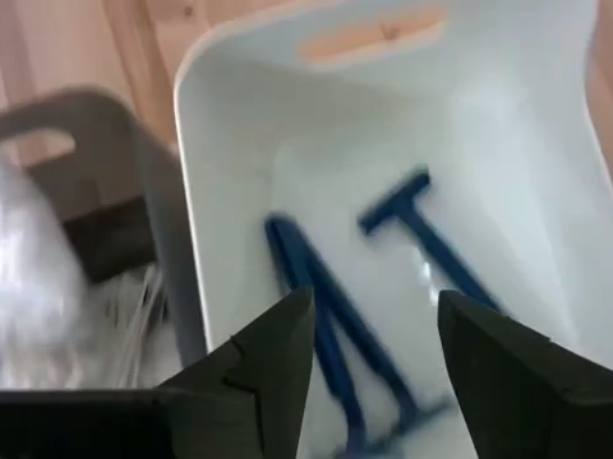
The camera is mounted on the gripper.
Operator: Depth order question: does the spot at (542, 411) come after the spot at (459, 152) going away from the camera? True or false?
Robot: False.
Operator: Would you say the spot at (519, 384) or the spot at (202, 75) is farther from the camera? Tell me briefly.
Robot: The more distant is the spot at (202, 75).
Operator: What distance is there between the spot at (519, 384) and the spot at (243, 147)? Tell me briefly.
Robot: They're about 151 millimetres apart.
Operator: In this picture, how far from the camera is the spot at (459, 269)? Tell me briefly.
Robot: Roughly 175 millimetres from the viewpoint.
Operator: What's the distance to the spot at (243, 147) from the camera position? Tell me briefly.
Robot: Looks like 187 millimetres.
